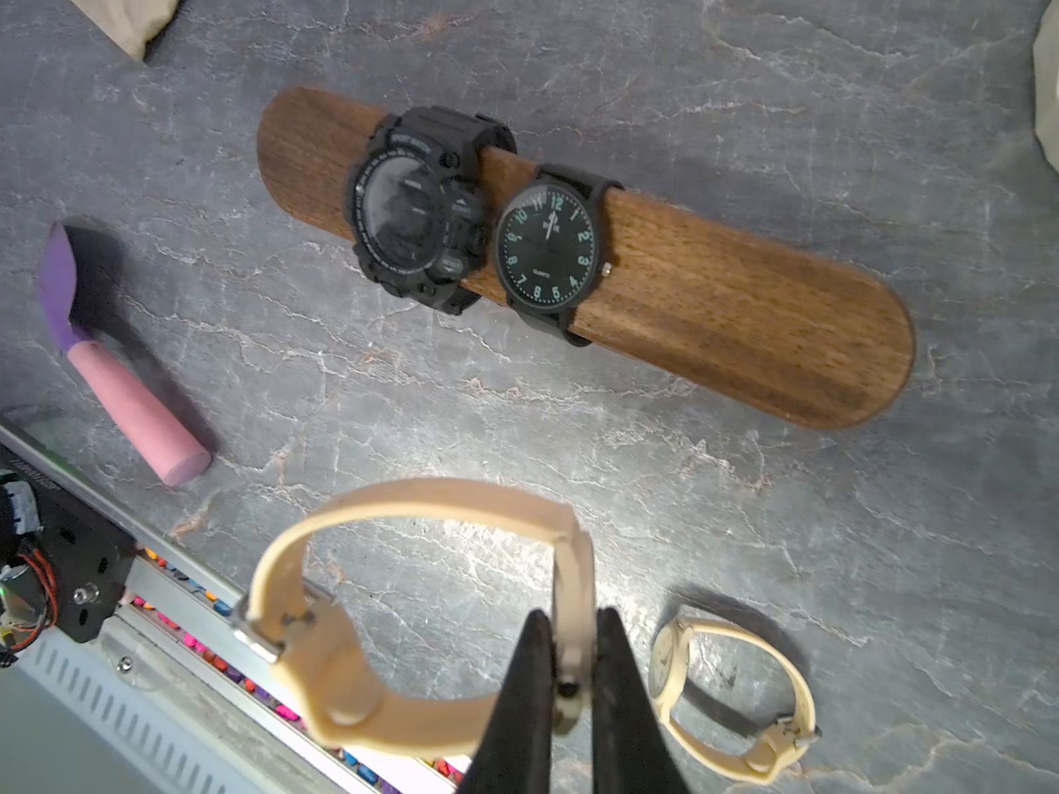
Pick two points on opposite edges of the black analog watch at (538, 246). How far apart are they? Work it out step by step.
Actual size ≈ 4.0 cm
Opposite edges: (496, 235), (609, 266)
Size in pixels = √((609 - 496)² + (266 - 235)²) = 117 px
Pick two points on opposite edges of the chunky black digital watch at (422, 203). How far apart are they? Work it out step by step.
Actual size ≈ 5.2 cm
Opposite edges: (346, 183), (488, 220)
Size in pixels = √((488 - 346)² + (220 - 183)²) = 147 px
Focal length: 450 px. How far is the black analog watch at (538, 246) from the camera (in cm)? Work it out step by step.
Distance from the camera = focal length · actual size / size in pixels = 450 · 4.0 / 117 = 15.4 cm
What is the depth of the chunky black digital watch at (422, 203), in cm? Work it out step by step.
Distance from the camera = focal length · actual size / size in pixels = 450 · 5.2 / 147 = 15.9 cm
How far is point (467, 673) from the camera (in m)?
0.25
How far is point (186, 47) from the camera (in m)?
0.30
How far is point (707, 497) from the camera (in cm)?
22.5
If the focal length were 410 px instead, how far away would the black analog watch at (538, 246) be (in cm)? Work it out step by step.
Distance from the camera = focal length · actual size / size in pixels = 410 · 4.0 / 117 = 14.0 cm
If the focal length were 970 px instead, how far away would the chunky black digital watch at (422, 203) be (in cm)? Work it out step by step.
Distance from the camera = focal length · actual size / size in pixels = 970 · 5.2 / 147 = 34.3 cm
